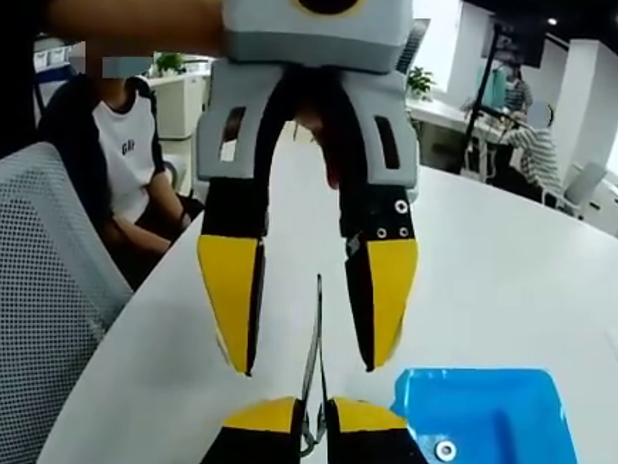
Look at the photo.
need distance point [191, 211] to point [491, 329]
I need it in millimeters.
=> approximately 762mm
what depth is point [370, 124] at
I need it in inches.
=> approximately 4.8in
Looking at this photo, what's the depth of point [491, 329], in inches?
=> approximately 9.7in
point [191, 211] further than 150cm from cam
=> no
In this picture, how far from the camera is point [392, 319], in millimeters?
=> approximately 103mm
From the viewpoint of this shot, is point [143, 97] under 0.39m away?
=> no
